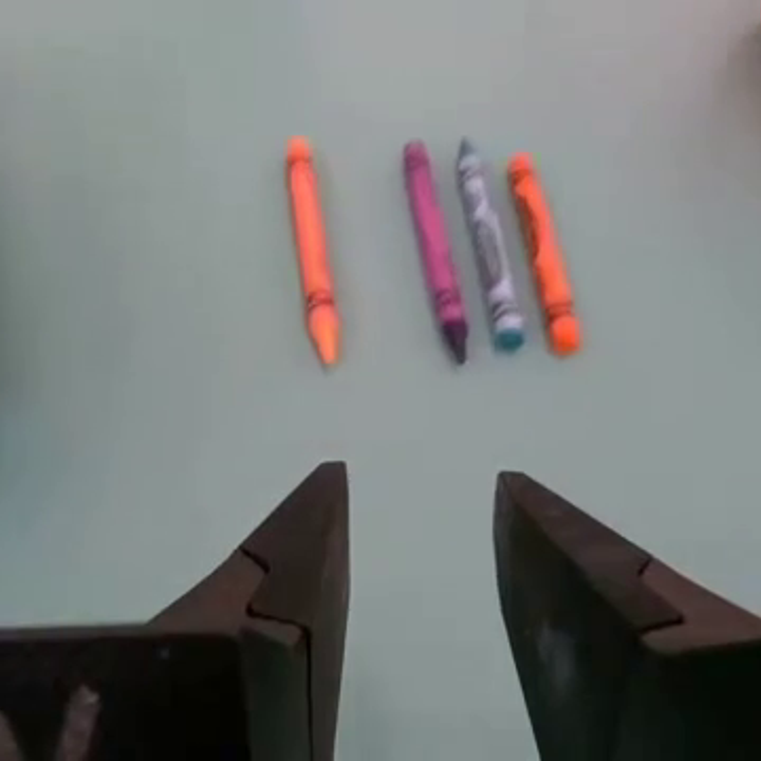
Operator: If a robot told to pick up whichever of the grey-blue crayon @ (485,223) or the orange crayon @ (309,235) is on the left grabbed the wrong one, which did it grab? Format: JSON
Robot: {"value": "the grey-blue crayon"}
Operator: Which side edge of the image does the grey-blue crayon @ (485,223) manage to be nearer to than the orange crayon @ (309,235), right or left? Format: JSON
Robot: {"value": "right"}
